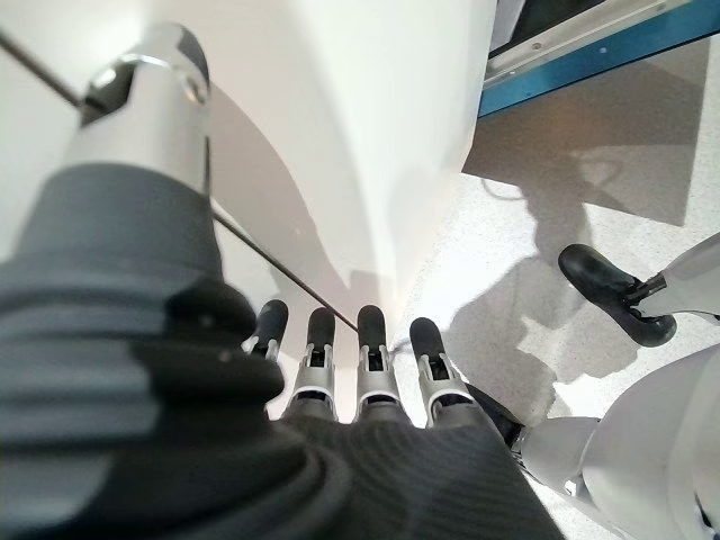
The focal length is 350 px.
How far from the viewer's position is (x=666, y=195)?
0.604m

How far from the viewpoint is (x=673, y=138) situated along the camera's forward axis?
25.22 inches

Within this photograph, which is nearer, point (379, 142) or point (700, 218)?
point (379, 142)

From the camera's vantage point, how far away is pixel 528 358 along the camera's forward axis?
1.796ft

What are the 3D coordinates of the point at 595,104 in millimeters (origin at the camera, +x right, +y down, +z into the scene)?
(509, -284, 685)

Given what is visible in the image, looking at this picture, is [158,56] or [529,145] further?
[529,145]

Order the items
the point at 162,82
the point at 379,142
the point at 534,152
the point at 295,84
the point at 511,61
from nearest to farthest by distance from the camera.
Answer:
the point at 162,82 → the point at 295,84 → the point at 379,142 → the point at 511,61 → the point at 534,152

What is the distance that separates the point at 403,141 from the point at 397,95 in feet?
0.159

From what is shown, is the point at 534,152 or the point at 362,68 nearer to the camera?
the point at 362,68

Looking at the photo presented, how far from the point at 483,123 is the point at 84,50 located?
2.452 ft

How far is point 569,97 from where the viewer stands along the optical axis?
0.698m

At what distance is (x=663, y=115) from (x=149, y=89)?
35.76 inches

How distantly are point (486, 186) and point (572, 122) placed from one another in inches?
8.46

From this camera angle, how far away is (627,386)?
0.515 meters

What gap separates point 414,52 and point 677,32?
1.146ft

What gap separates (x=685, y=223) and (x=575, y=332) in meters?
0.273

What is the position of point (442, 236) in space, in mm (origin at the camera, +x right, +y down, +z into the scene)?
(199, -24, 634)

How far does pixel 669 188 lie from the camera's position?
60.8 centimetres

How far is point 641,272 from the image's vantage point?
1.860 feet

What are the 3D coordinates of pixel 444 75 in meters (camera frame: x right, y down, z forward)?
(0.093, -0.146, 0.294)

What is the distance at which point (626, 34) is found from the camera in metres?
0.385

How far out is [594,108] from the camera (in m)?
0.681

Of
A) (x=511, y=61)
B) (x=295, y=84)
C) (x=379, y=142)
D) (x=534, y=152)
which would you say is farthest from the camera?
(x=534, y=152)
